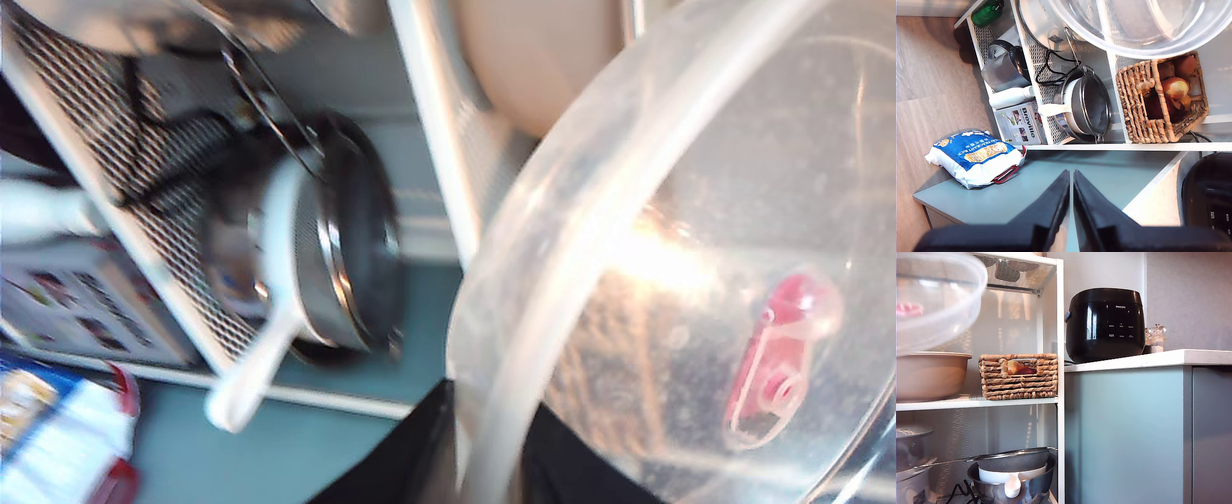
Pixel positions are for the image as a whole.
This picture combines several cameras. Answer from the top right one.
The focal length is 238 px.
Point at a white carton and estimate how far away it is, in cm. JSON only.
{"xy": [1020, 124], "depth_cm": 100.1}
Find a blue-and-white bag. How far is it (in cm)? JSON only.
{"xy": [974, 157], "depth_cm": 93.6}
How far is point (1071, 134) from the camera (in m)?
0.830
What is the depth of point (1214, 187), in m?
0.525
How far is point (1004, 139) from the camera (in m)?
1.125
